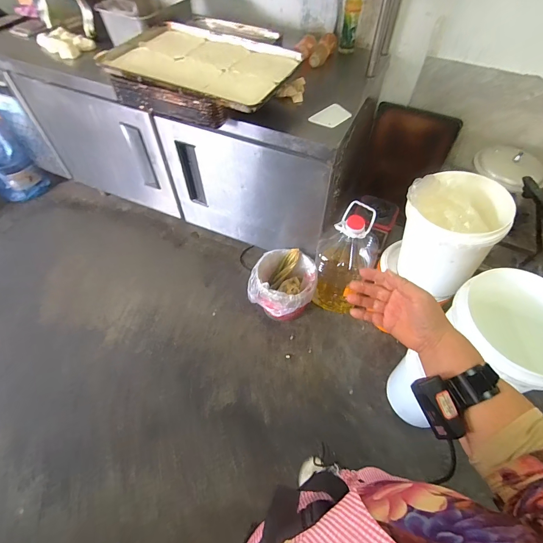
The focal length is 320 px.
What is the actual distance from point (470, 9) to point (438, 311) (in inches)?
84.73

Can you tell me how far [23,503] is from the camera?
1148 mm

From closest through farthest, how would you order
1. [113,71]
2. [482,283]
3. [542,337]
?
[542,337], [482,283], [113,71]

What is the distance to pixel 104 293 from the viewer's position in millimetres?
1728

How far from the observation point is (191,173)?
57.78 inches

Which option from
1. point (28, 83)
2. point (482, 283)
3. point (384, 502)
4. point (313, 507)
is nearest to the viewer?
point (384, 502)

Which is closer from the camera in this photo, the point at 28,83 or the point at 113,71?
the point at 113,71

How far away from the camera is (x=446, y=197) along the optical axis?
0.990 meters

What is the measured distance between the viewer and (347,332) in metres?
1.528

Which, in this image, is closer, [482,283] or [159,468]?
[482,283]

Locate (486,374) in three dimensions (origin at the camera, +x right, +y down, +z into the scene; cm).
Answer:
(25.6, 12.3, 36.5)

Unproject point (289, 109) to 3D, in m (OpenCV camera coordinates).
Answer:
(0.069, -0.606, 1.222)

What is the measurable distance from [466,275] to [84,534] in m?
1.569

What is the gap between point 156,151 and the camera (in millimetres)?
1468

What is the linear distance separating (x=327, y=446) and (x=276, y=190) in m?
1.058

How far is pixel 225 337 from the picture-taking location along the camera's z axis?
4.972 ft

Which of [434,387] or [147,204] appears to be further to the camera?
[147,204]

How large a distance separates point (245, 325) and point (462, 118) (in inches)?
57.70

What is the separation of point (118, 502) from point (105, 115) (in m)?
1.532

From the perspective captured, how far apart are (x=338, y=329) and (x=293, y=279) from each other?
1.095ft

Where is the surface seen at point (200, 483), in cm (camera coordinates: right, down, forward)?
(-26.2, 78.6, 116.3)

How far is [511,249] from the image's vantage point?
1.442m

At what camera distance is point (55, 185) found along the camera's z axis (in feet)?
7.165
